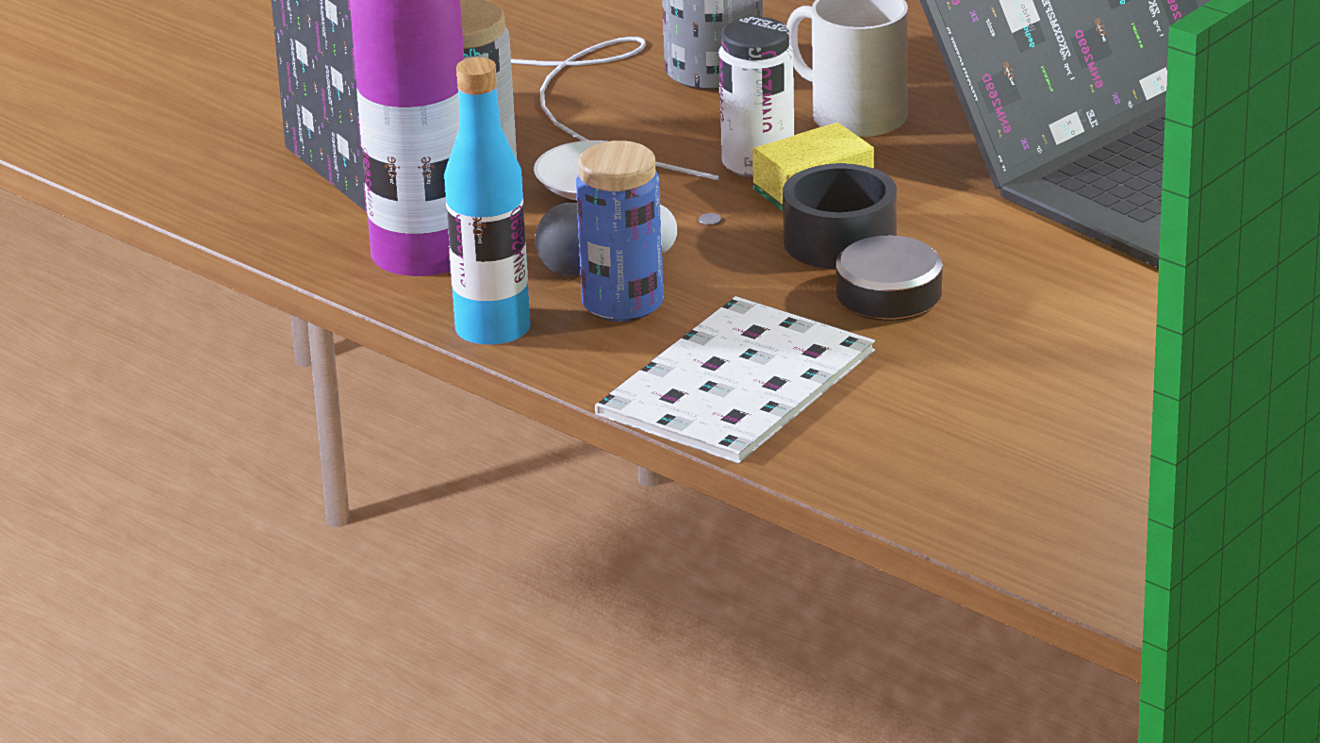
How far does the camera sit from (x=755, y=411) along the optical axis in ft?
9.180

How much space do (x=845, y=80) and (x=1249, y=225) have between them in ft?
2.691

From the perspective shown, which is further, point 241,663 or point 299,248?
point 241,663

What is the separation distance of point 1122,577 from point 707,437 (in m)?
0.347

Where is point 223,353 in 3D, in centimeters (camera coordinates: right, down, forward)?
(-56.3, -2.4, 474.3)

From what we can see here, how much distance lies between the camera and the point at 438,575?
14.081 feet

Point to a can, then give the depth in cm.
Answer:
(888, 277), 291.5 cm

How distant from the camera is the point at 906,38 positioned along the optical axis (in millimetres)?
3181

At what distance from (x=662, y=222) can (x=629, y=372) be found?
0.594ft

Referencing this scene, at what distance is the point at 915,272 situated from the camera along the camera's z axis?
2921mm

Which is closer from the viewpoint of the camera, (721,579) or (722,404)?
(722,404)

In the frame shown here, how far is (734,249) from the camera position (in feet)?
9.952

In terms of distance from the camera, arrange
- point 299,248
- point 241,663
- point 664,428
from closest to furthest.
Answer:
point 664,428 → point 299,248 → point 241,663

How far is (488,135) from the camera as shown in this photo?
2836 mm

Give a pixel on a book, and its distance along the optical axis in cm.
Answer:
[735, 379], 283.9 cm

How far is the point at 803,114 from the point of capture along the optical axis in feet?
10.617

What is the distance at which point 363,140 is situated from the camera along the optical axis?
297.8cm

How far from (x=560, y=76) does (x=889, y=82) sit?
0.320m

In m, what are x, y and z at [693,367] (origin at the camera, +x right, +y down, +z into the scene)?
(0.026, -0.003, 2.857)
